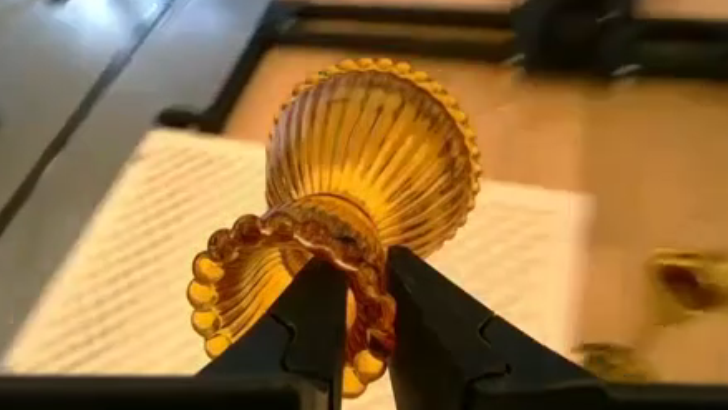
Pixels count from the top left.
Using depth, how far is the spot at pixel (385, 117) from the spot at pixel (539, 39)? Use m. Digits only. 0.495
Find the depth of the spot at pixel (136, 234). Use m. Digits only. 0.359
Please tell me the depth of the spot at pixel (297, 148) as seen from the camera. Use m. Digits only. 0.131
